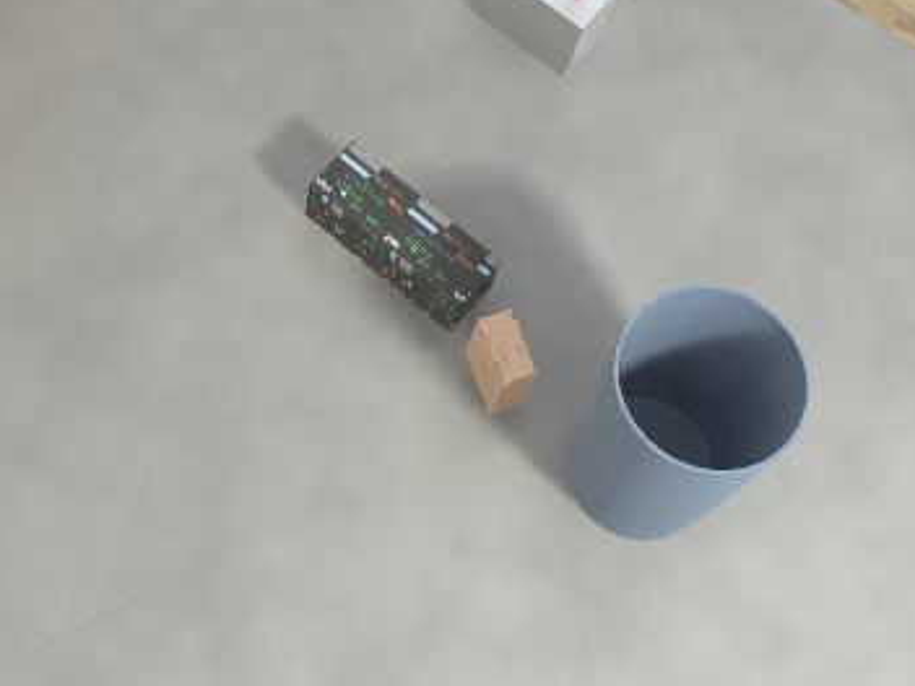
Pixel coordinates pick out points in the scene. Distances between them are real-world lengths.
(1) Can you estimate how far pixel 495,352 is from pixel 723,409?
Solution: roughly 129 millimetres
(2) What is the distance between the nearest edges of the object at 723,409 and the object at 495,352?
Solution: roughly 30 millimetres
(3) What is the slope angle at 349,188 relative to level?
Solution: roughly 0°
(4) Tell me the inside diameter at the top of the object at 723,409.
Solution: roughly 93 millimetres
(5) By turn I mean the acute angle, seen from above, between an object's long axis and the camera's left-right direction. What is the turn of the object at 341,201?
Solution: roughly 39°
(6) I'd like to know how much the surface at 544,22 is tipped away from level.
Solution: roughly 89°
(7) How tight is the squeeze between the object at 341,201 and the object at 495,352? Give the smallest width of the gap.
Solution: roughly 14 millimetres
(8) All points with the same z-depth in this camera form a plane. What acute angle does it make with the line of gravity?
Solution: roughly 68°
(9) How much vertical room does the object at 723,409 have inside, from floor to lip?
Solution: roughly 144 millimetres
